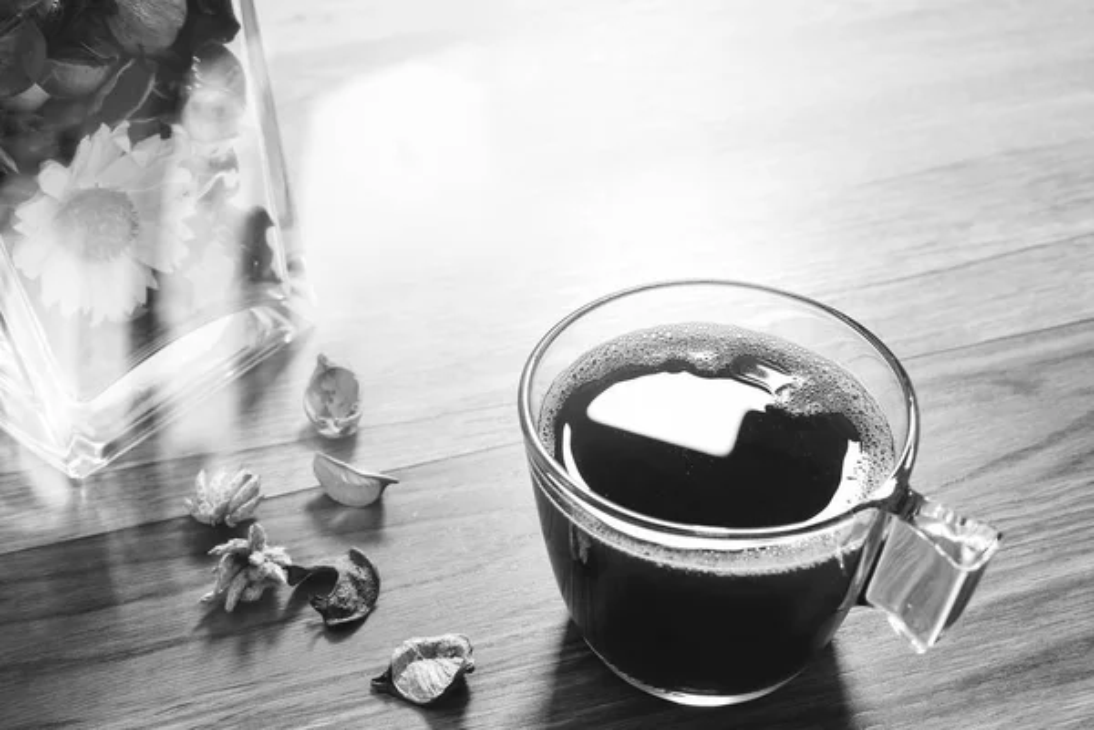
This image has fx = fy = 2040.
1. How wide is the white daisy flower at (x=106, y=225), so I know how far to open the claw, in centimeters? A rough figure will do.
about 5 cm
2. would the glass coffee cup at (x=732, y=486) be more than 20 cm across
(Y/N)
N
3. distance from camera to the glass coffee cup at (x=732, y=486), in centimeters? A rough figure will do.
about 44 cm
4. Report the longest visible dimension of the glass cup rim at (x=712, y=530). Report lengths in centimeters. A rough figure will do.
about 8 cm
